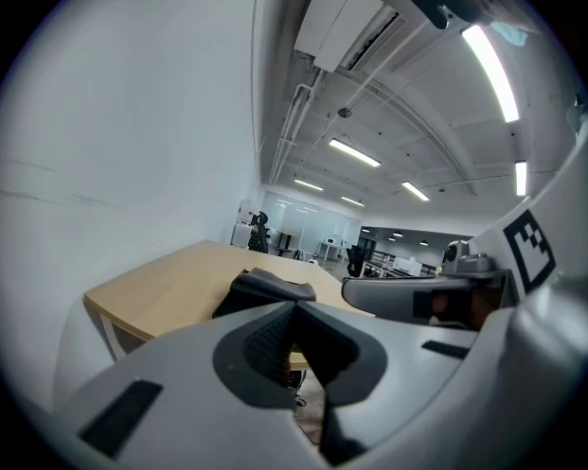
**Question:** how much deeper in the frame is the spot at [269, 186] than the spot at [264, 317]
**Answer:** 4.74 m.

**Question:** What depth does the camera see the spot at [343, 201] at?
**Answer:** 5.02 m.

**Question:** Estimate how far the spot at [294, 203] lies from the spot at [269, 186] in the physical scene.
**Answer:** 1.06 m.

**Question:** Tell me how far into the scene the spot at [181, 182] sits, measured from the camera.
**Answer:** 0.57 m.

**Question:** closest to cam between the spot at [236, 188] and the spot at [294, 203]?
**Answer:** The spot at [236, 188].

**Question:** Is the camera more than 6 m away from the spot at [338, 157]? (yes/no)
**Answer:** No.

